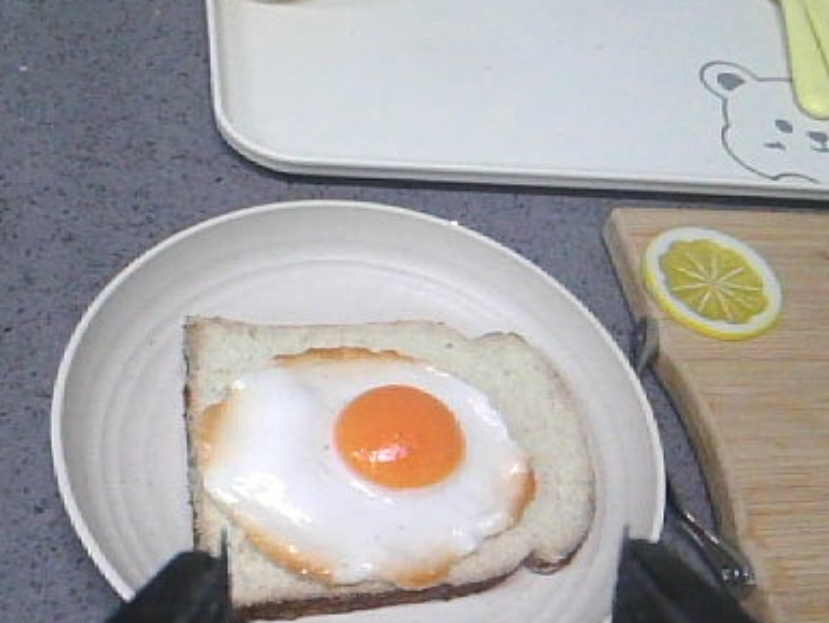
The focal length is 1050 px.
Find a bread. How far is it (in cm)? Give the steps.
Pixel: (497, 361)
Edges: (190, 470), (587, 450)
Size in pixels = sqrt((587 - 190)**2 + (470 - 450)**2) = 398 px
Actual size ~ 13.4 cm
Distance from the camera = focal length * actual size / size in pixels = 1050 * 13.4 / 398 = 35.4 cm
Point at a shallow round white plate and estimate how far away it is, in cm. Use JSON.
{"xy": [288, 263], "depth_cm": 39.7}
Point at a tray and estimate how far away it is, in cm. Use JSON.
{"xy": [589, 44], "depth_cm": 55.2}
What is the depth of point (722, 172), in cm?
50.6
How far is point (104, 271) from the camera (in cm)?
38.9
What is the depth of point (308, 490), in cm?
31.9
